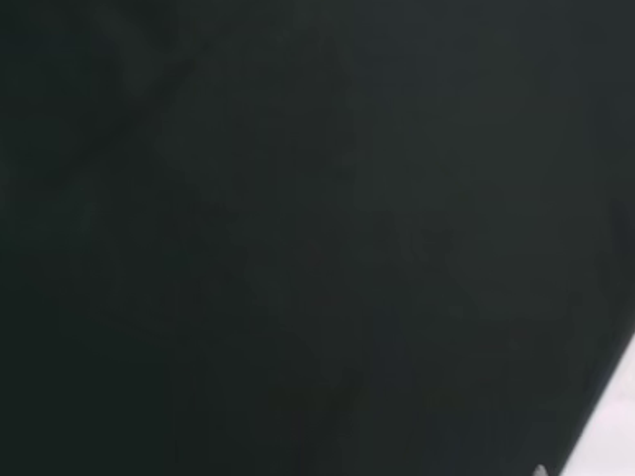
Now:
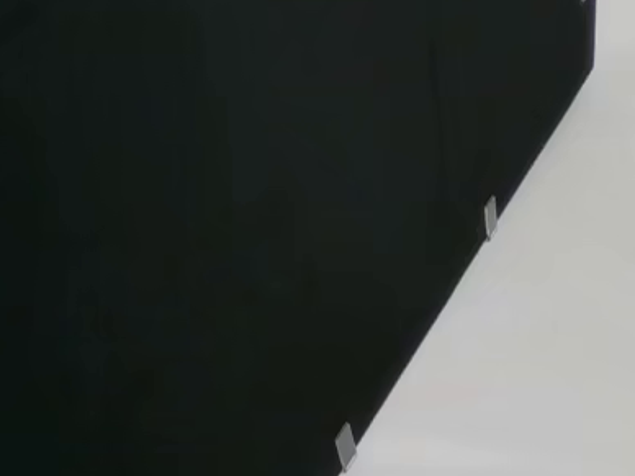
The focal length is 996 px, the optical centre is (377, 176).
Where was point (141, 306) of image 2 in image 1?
[313, 354]
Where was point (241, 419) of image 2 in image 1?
[427, 466]
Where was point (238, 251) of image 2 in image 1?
[405, 291]
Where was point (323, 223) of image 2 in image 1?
[491, 257]
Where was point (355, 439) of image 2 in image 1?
out of view
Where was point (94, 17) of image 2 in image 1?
[238, 68]
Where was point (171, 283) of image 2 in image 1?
[340, 329]
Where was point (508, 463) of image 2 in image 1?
out of view
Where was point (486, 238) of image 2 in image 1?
out of view
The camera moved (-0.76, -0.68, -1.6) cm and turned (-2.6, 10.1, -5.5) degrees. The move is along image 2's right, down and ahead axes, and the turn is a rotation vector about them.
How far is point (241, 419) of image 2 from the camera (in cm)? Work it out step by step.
Match in image 1: (427, 466)
Lens distortion: small
Without the rotation = (427, 466) rotated by (2.6, -10.1, 5.5) degrees = (225, 415)
Shift in x = 225 - 241 = -16 px
Pixels from centre = 225 - 377 = -152 px
Depth = (focal length · move right - pixels from centre · move ahead) / shift = (996 · (-0.76) - (-152) · (-1.6)) / (-16) = (-756.96 - 243.2) / (-16) = -1000.16 / (-16) = 62.5 cm
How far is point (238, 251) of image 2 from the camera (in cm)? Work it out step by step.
Match in image 1: (405, 291)
Lens distortion: small
Without the rotation = (405, 291) rotated by (2.6, -10.1, 5.5) degrees = (220, 240)
Shift in x = 220 - 238 = -18 px
Pixels from centre = 220 - 377 = -157 px
Depth = (focal length · move right - pixels from centre · move ahead) / shift = (996 · (-0.76) - (-157) · (-1.6)) / (-18) = (-756.96 - 251.2) / (-18) = -1008.16 / (-18) = 56.0 cm
